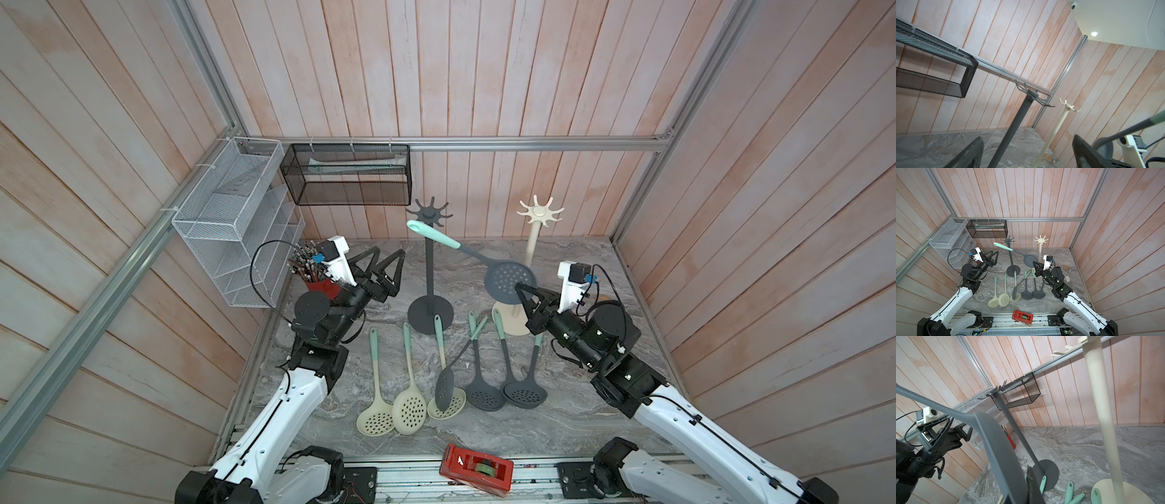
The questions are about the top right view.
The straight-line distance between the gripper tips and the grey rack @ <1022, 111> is 10.1cm.
